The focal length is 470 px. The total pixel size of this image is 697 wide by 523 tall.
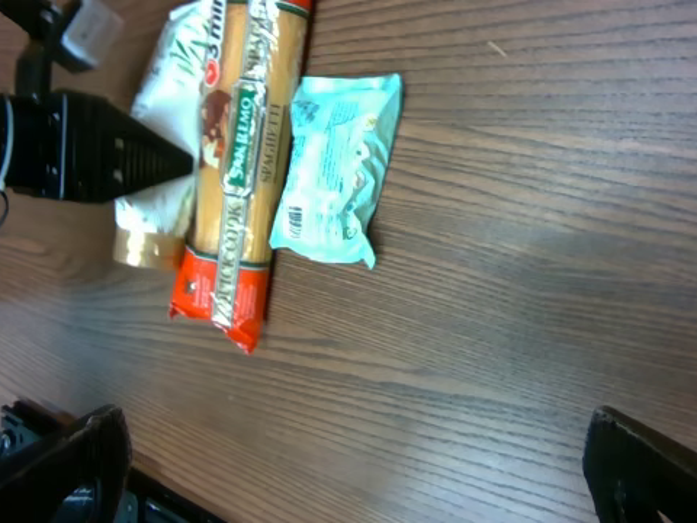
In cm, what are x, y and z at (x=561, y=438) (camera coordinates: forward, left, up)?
(28.9, -13.2, -10.9)

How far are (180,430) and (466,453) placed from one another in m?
0.276

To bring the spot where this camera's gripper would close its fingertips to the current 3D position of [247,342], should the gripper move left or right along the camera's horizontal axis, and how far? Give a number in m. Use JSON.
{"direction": "left", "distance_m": 0.080}

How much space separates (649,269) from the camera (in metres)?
0.257

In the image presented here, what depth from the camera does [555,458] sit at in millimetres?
292

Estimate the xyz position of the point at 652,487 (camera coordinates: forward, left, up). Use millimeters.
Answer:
(74, -48, -36)

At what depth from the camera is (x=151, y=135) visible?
337 millimetres

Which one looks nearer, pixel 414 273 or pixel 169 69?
pixel 414 273

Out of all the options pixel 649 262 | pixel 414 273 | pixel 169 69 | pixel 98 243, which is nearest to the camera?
pixel 649 262

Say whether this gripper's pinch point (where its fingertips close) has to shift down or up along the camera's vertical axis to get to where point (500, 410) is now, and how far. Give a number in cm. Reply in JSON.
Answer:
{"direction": "down", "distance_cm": 6.3}

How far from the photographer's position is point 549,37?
0.874 ft

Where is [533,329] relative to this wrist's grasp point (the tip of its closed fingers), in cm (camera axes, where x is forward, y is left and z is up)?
(19.4, -11.4, -0.7)

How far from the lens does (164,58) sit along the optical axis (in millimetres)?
349

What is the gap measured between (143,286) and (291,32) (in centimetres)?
27.3

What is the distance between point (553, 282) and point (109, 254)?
408mm

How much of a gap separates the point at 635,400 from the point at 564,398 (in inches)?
1.50

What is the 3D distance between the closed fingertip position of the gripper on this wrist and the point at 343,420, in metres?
0.282

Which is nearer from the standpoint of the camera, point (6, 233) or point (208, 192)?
point (208, 192)

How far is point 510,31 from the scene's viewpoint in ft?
0.904

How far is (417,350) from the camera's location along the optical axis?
0.327m

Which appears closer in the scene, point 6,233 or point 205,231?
point 205,231

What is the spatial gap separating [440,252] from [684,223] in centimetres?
13.6

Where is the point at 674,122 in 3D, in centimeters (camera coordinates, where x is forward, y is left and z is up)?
(24.4, -17.2, 7.3)

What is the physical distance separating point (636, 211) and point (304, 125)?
8.26 inches

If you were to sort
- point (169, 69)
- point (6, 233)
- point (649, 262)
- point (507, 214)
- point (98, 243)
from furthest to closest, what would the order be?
point (6, 233)
point (98, 243)
point (169, 69)
point (507, 214)
point (649, 262)

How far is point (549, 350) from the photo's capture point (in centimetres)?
28.6

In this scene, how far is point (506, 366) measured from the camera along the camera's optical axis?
300mm
